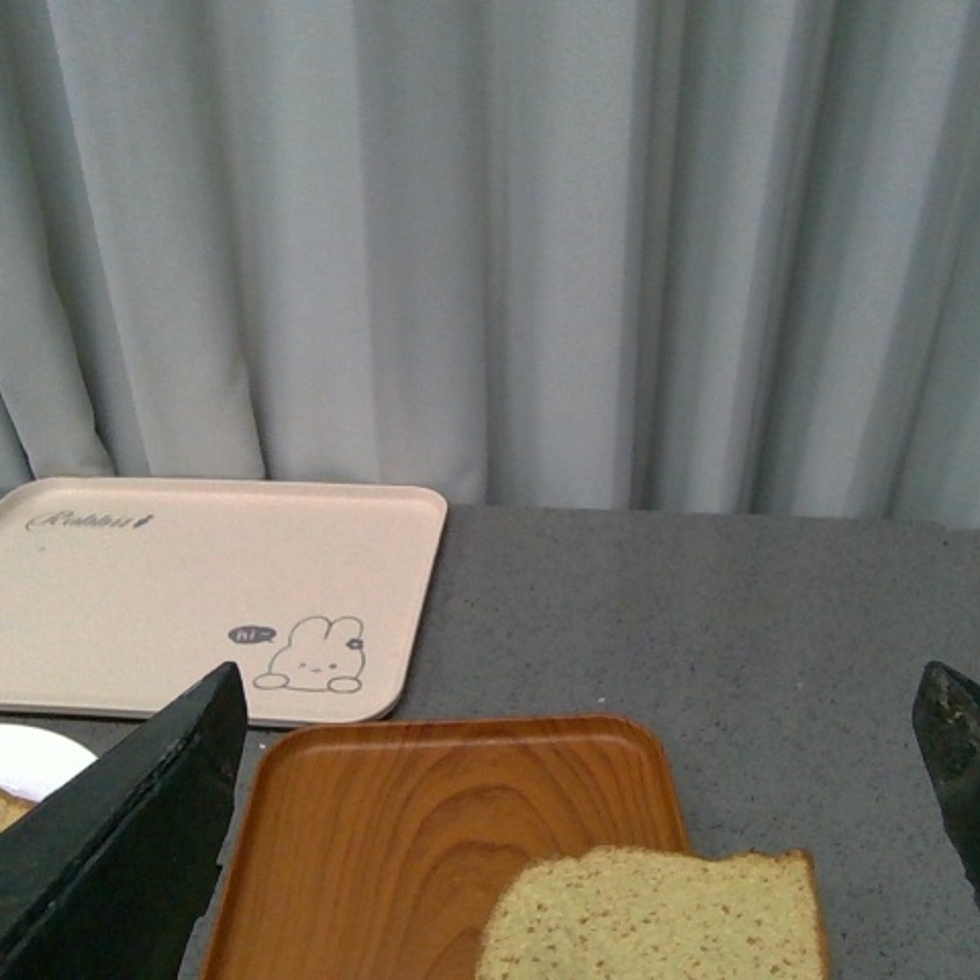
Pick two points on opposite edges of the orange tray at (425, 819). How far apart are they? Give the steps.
True span ≈ 22.3 cm
Edge pixels: (233, 856), (687, 842)
Span in the image = √((687 - 233)² + (856 - 842)²) = 454 px
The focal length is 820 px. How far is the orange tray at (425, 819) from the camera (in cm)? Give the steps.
Distance from the camera = focal length · true span / span in the image = 820 · 22.3 / 454 = 40.3 cm
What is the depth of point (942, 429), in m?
0.661
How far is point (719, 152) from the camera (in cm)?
56.7
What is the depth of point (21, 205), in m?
0.582
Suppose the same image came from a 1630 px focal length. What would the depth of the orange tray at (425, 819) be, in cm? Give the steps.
Distance from the camera = focal length · true span / span in the image = 1630 · 22.3 / 454 = 80.1 cm
